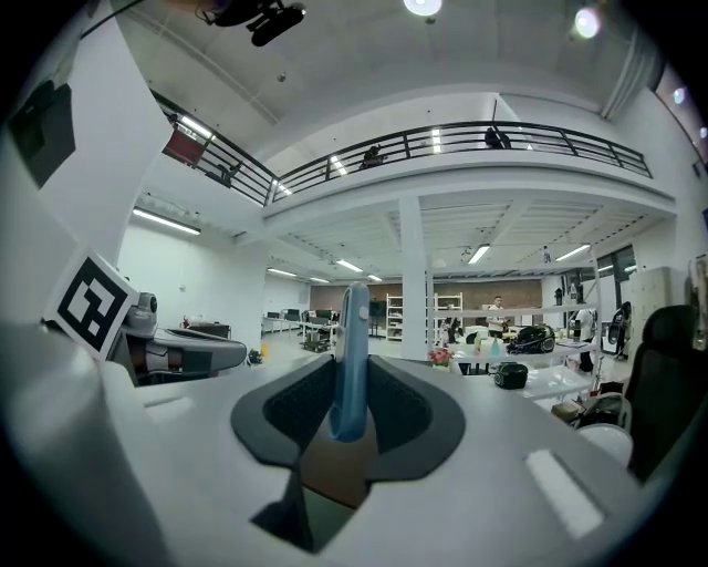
Input: Does the camera see the spot at (x=204, y=229) from a shorter distance than the spot at (x=460, y=361)?
[A] Yes [B] No
Output: B
Input: the spot at (x=374, y=157) further from lens than the spot at (x=237, y=254)
[A] No [B] Yes
Output: A
Input: i need the depth for the spot at (x=496, y=216)
[A] 0.4 meters [B] 4.3 meters [C] 0.9 meters [D] 2.0 meters
Output: D
Input: Along the viewing direction, how far away is the spot at (x=308, y=342)?
[A] 4.7 meters [B] 9.7 meters
Output: A
Input: Compute the depth of the spot at (x=289, y=303) in camera coordinates.
[A] 4.1 meters [B] 9.2 meters [C] 6.1 meters
Output: C
